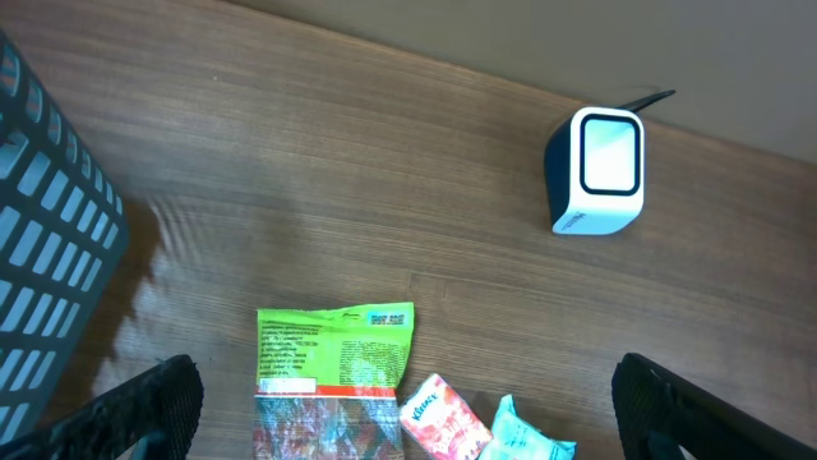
**Question:** In photo terms, if a rope tied to the white barcode scanner is pulled leftwards, does the white barcode scanner move toward the centre or away from the centre?
**Answer:** toward the centre

**Question:** Suppose two copies of the white barcode scanner slid sideways at the same speed in opposite directions. Which way, left or right, is the one that exits the photo first going?
**Answer:** right

